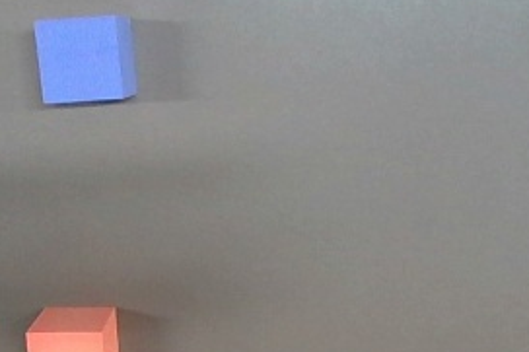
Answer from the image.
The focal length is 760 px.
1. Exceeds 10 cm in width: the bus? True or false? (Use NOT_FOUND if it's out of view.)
NOT_FOUND
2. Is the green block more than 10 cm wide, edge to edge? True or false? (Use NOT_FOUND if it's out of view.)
NOT_FOUND
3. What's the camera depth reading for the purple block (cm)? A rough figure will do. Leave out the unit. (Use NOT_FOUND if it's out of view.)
54
